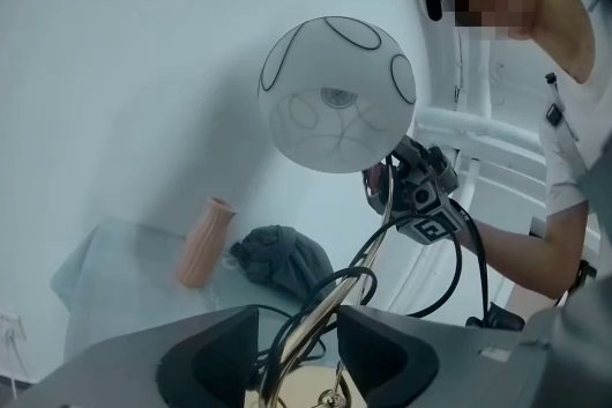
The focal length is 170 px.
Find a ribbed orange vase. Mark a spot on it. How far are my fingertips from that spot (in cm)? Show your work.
Where the fingertips would meet: at (300, 294), depth ≈ 11.0 cm
Ribbed orange vase: at (204, 243), depth ≈ 20.6 cm
Forward = object depth − fingertip depth = 20.6 − 11.0 = 9.6 cm
Right of the fingertips ≈ -11.4 cm
Down from the fingertips ≈ -1.7 cm
Straight-line distance = √(forward² + right² + down²) = √(9.6² + (-11.4)² + (-1.7)²) = 15.0 cm
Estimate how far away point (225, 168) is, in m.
0.353
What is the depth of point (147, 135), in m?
0.245
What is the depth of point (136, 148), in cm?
24.1
